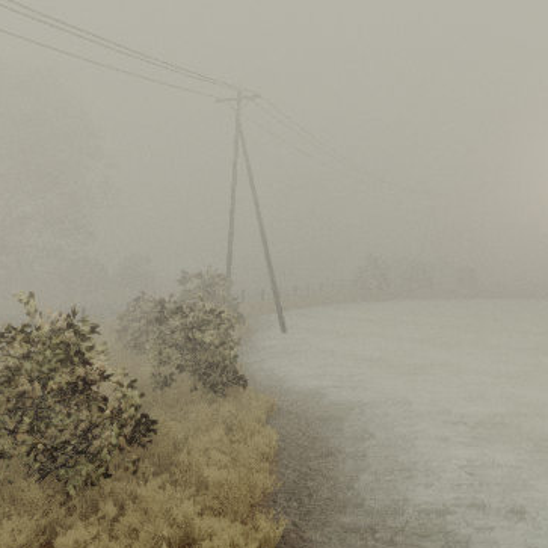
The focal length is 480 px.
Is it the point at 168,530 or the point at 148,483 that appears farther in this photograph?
the point at 148,483

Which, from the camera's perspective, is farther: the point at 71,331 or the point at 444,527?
the point at 71,331

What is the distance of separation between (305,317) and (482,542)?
2396 cm

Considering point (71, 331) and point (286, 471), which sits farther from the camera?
point (286, 471)

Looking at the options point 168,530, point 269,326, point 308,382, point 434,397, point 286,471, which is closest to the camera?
point 168,530

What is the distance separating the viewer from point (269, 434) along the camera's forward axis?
10.7 m

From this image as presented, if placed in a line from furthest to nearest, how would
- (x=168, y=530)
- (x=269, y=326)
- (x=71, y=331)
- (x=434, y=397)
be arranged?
(x=269, y=326) → (x=434, y=397) → (x=71, y=331) → (x=168, y=530)

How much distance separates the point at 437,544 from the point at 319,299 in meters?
31.7

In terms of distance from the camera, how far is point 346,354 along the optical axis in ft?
64.3

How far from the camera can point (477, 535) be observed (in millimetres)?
6748

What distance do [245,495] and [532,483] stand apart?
5024 mm

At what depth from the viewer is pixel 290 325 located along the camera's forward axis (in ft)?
89.4

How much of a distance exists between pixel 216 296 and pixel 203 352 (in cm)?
1082

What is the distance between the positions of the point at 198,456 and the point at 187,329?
5011 millimetres

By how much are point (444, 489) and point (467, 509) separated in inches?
25.4

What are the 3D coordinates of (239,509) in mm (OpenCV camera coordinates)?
(-415, 3279, 7147)

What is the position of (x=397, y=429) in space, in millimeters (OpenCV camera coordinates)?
(2855, 3503, 10850)
